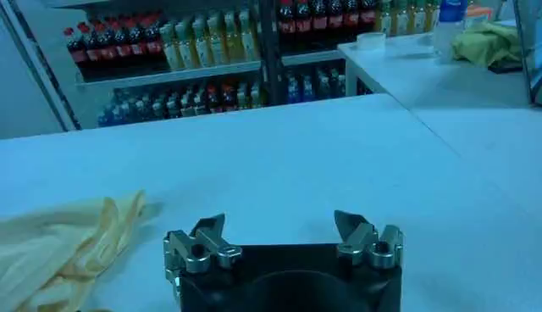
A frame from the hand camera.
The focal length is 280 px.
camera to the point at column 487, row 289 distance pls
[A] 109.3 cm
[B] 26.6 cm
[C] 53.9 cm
B
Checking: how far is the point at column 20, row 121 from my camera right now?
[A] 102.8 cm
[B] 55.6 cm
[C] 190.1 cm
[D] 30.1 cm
C
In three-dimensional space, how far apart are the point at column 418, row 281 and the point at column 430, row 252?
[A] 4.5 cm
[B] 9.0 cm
A
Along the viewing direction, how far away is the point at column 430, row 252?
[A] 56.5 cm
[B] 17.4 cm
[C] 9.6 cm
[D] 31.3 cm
D
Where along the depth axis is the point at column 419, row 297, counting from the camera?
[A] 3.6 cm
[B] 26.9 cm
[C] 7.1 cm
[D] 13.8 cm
B
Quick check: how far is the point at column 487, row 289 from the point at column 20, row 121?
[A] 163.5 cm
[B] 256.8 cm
B
